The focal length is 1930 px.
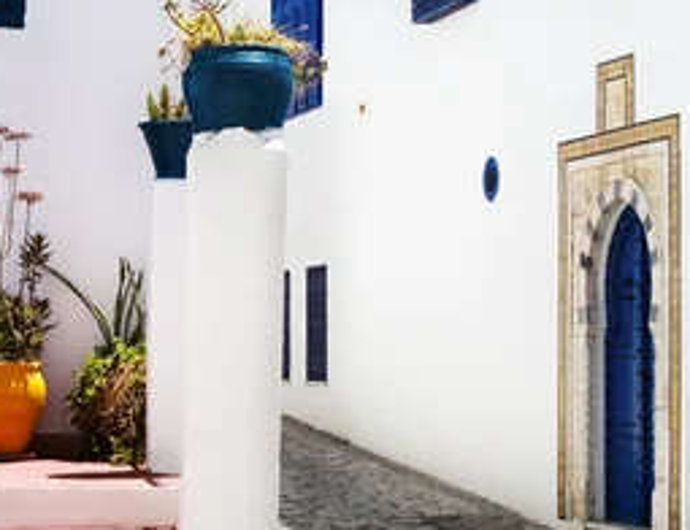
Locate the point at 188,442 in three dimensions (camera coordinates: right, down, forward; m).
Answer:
(-0.49, 0.55, 6.09)

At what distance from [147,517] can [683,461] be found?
3670mm

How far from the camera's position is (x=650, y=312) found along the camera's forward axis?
1032cm

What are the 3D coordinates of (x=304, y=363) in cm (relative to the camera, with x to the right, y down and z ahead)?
(-35, 86, 1684)

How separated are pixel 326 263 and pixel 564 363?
203 inches

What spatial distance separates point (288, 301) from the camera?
1733 cm

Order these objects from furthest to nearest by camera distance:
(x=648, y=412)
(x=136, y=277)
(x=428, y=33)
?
(x=428, y=33)
(x=648, y=412)
(x=136, y=277)

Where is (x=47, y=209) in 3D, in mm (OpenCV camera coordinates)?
(-1251, -235, 8202)

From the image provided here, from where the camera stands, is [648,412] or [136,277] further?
[648,412]

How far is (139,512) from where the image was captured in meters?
6.83

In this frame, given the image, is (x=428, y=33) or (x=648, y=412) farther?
(x=428, y=33)

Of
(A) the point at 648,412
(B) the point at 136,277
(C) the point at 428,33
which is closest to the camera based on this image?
(B) the point at 136,277

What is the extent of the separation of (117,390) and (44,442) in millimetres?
591

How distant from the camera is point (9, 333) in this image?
7847 mm

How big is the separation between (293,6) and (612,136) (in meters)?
7.26

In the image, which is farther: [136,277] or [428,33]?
[428,33]

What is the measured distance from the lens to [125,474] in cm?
728

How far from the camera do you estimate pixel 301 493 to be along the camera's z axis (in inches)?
504

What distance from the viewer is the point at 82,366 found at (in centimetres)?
810

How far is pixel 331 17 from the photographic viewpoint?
52.5 feet

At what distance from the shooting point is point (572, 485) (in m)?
11.1

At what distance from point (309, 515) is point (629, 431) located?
218 cm

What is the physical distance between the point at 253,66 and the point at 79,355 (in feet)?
7.98
